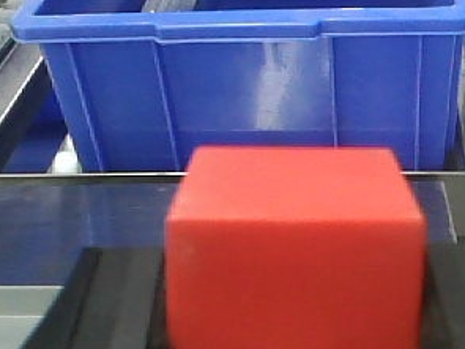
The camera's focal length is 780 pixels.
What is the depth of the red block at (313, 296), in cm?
9.9
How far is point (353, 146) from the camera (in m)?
0.631
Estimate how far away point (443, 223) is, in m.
0.564
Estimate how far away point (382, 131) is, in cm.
62.8
